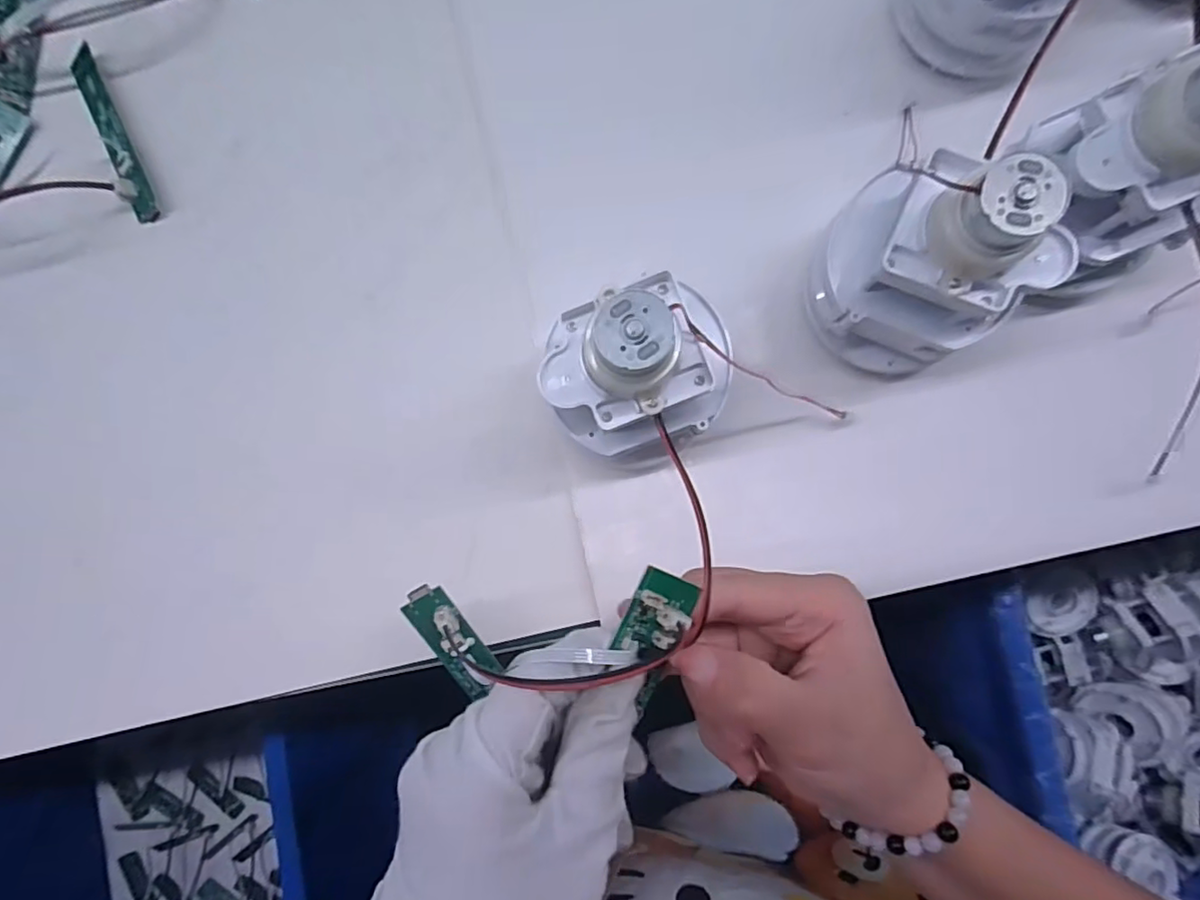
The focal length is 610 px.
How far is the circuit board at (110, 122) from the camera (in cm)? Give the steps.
Edge pixels: (80, 45), (151, 223)
Actual span ~ 8.8 cm
Span in the image = sqrt((151 - 80)**2 + (223 - 45)**2) = 192 px
Depth = focal length * actual span / span in the image = 610 * 8.8 / 192 = 28.0 cm
